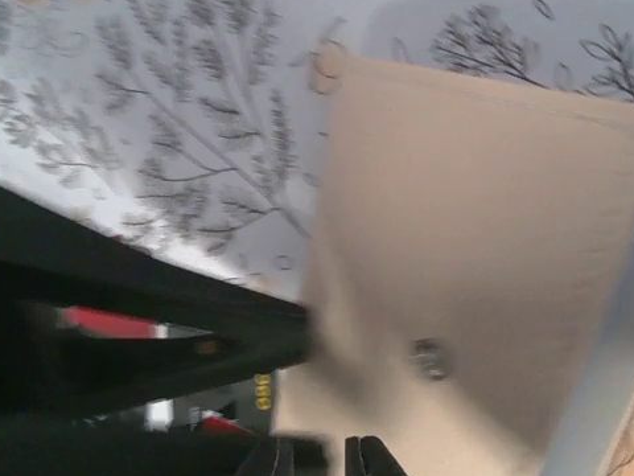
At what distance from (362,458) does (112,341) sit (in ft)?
0.286

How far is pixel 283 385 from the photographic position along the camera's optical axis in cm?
15.0

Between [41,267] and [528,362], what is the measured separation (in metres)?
0.091

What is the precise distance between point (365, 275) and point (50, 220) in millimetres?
66

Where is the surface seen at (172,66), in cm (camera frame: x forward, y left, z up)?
(18.6, 4.7, 5.5)

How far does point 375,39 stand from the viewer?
0.141 meters

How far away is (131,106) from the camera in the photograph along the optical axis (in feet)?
0.660

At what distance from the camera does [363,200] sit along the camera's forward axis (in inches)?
4.69

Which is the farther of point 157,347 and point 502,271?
point 157,347

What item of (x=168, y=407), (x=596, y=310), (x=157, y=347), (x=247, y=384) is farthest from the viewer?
(x=168, y=407)

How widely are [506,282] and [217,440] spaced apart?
2.20 inches

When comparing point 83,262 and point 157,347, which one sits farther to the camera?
point 157,347

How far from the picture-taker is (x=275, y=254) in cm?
16.9

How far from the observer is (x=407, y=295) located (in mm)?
111

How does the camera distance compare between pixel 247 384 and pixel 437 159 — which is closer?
pixel 437 159

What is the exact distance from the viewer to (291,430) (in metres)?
0.148

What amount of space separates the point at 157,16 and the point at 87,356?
0.366 feet

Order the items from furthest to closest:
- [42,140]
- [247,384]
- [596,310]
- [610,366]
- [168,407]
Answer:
[42,140] > [168,407] > [247,384] > [610,366] > [596,310]

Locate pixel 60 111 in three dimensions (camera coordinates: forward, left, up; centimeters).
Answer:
(22.9, 10.3, 5.0)

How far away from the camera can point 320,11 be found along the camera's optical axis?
5.89 inches

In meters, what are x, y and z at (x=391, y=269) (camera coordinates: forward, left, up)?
(0.114, -0.015, -0.006)

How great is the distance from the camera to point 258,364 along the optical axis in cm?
13.5

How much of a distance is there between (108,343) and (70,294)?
0.119ft
